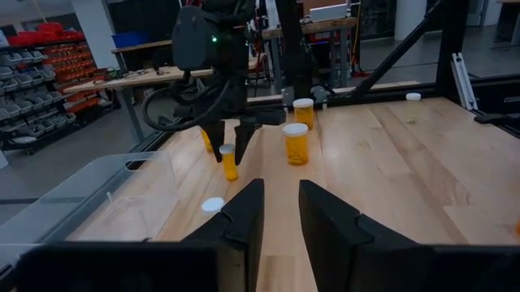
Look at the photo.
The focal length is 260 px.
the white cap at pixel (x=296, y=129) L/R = right
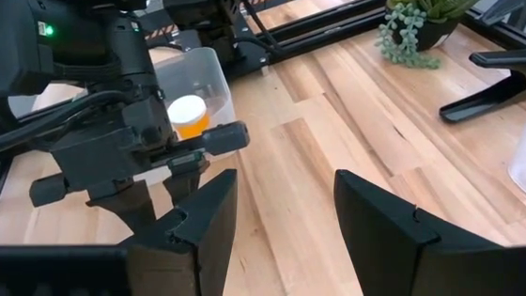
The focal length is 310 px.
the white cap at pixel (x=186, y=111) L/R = left
